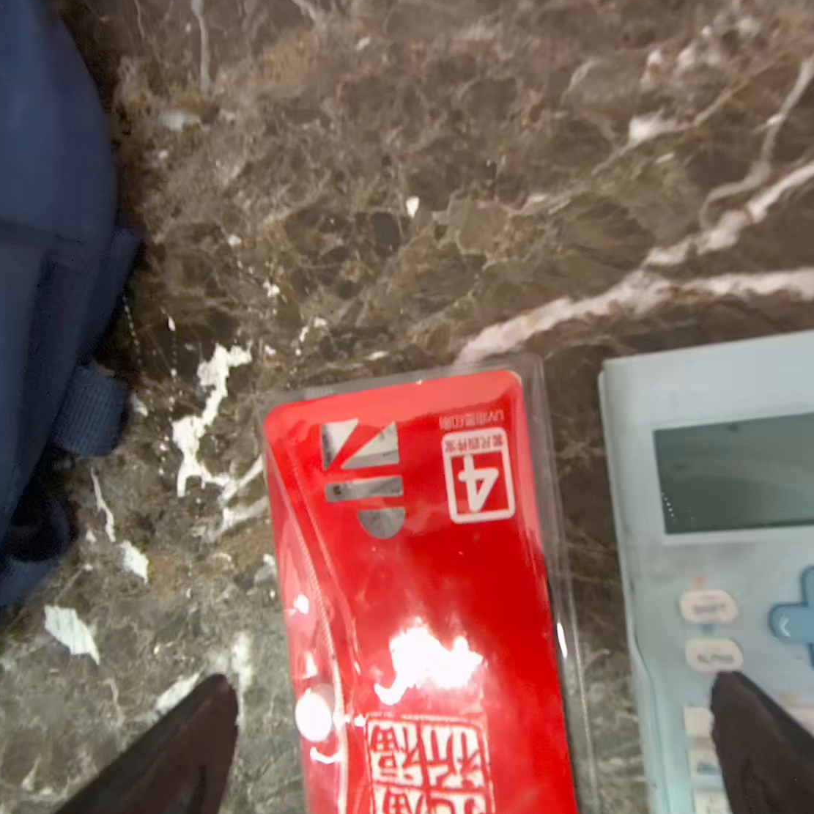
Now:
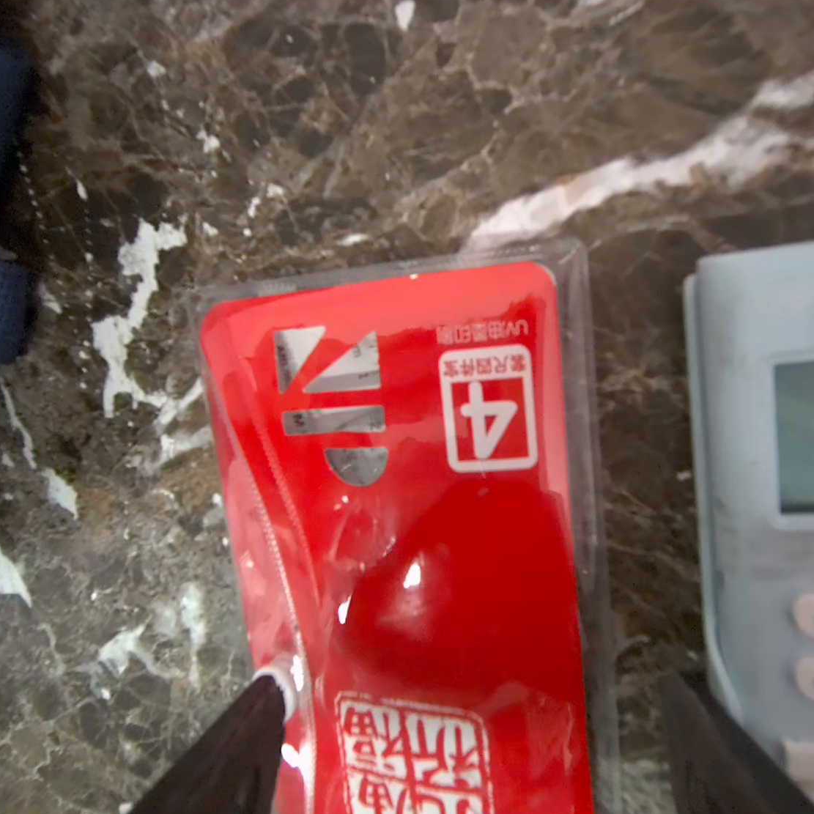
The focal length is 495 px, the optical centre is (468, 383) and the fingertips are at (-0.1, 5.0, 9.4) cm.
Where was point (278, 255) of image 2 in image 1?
[321, 368]
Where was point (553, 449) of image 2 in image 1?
[527, 502]
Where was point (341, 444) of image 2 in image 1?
[369, 507]
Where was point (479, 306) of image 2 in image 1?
[469, 401]
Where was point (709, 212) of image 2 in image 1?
[623, 332]
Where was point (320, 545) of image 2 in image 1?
[352, 589]
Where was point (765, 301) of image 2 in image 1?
[645, 388]
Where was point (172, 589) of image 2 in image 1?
[225, 639]
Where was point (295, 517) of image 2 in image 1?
[332, 568]
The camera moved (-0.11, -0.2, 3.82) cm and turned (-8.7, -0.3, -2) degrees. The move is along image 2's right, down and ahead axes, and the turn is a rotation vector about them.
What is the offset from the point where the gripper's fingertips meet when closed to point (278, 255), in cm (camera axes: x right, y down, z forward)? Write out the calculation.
Match in image 1: (321, 368)
Lens distortion: small
Without the rotation = (321, 368) rotated by (8.7, 0.3, 2) degrees = (323, 287)
Parallax in x = 323 - 278 = 45 px
Pixels from centre = 323 - 468 = -145 px
Depth = (focal length × move right - pixels from centre × move ahead) / parallax = (495 × (-0.11) - (-145) × 3.82) / 45 = (-54.45 - (-553.9)) / 45 = 499.45 / 45 = 11.1 cm
Right of the camera ≈ -4.3 cm
Down from the camera ≈ -2.7 cm
Offset = (right, down, depth) - fingertips = (-4.3, -2.7, 11.1) - (-0.1, 5.0, 9.4) = (-4.2, -7.7, 1.7) cm
Would closing now pinch that exact spot? no
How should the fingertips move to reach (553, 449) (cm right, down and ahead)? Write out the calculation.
Match in image 1: (527, 502)
Lens distortion: small
Without the rotation = (527, 502) rotated by (8.7, 0.3, 2) degrees = (525, 427)
Parallax in x = 525 - 553 = -28 px
Pixels from centre = 525 - 468 = 57 px
Depth = (focal length × move right - pixels from centre × move ahead) / parallax = (495 × (-0.11) - 57 × 3.82) / (-28) = (-54.45 - 217.74) / (-28) = -272.19 / (-28) = 9.7 cm
Right of the camera = (x - centre x) × depth / focal length = (553 - 468) × 9.7 / 495 = 1.7 cm
Down from the camera = (y - centre y) × depth / focal length = (449 - 383) × 9.7 / 495 = 1.3 cm
Offset = (right, down, depth) - fingertips = (1.7, 1.3, 9.7) - (-0.1, 5.0, 9.4) = (1.8, -3.7, 0.3) cm
Would closing now pinch that exact spot? no
